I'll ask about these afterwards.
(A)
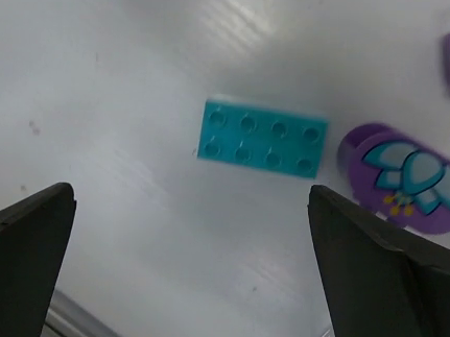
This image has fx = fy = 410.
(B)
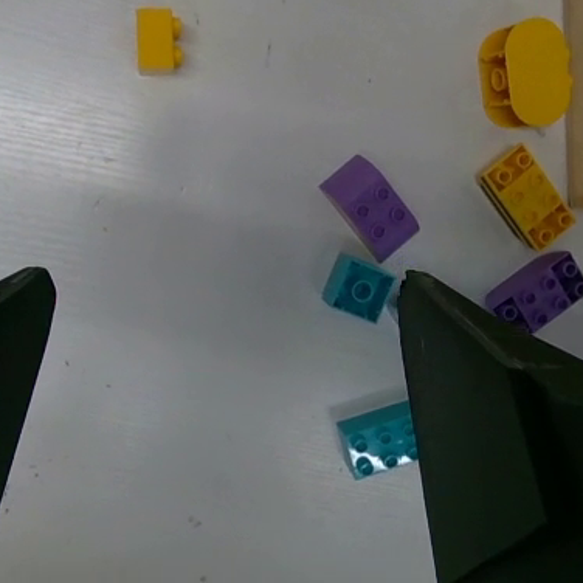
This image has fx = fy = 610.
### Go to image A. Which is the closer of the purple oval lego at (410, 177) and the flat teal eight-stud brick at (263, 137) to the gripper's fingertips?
flat teal eight-stud brick

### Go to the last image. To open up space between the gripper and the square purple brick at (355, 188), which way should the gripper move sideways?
left

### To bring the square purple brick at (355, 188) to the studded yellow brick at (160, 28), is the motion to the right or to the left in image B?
left

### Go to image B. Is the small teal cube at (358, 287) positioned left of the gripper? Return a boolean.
False

